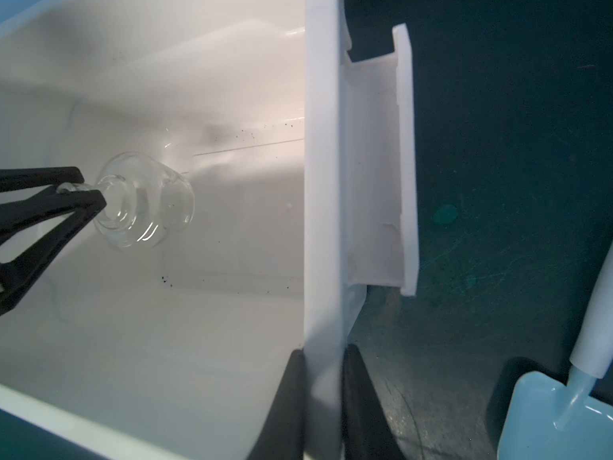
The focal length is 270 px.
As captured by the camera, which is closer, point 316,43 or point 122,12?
point 316,43

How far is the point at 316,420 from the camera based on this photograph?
0.289 ft

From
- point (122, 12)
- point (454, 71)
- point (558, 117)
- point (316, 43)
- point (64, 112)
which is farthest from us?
point (64, 112)

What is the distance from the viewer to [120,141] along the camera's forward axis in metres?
0.305

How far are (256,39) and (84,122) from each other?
0.689 ft

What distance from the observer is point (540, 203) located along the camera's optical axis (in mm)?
200

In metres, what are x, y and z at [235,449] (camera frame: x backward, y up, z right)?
(-0.113, -0.080, -0.027)

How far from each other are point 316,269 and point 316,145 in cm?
4.1

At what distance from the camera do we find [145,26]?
17.6cm

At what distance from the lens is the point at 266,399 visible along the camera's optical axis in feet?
0.463

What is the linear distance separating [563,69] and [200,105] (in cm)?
33.0

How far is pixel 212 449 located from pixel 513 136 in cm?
27.3

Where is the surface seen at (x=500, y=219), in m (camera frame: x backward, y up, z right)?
(-0.211, 0.009, 0.159)

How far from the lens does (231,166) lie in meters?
0.319

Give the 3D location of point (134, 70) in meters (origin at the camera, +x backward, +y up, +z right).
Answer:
(-0.229, 0.130, -0.149)

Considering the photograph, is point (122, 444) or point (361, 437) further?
point (122, 444)

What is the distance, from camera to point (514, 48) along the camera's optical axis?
205mm

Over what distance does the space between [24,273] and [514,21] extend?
38.8 centimetres

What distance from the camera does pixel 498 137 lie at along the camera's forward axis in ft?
0.691

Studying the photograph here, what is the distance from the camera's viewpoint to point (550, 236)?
198 millimetres

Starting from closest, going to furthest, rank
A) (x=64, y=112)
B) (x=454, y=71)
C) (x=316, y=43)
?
(x=316, y=43)
(x=454, y=71)
(x=64, y=112)

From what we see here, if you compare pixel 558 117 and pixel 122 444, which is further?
pixel 558 117

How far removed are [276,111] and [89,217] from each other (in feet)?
0.598
